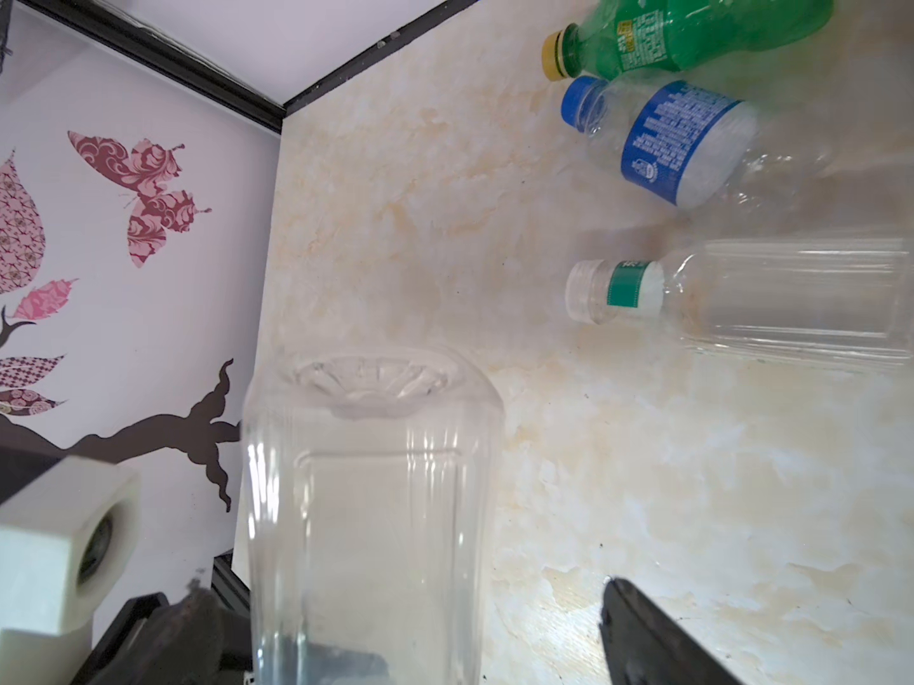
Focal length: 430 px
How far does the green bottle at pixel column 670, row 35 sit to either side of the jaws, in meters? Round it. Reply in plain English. To be in line with the green bottle at pixel column 670, row 35, the fingertips should slide 0.16 m to the right.
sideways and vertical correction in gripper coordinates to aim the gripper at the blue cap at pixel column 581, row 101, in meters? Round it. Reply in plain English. In the gripper frame, pointing the fingers straight at the blue cap at pixel column 581, row 101 calls for a shift of 0.12 m to the right and 0.11 m up.
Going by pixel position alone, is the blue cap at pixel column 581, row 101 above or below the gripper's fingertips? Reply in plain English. In the frame, the blue cap at pixel column 581, row 101 is above the gripper's fingertips.
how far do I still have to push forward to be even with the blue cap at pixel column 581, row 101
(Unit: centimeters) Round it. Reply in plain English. Counting only the direction the gripper points, the blue cap at pixel column 581, row 101 is ahead of the jaw tips by 28 cm.
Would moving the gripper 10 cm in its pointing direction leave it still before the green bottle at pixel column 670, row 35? Yes
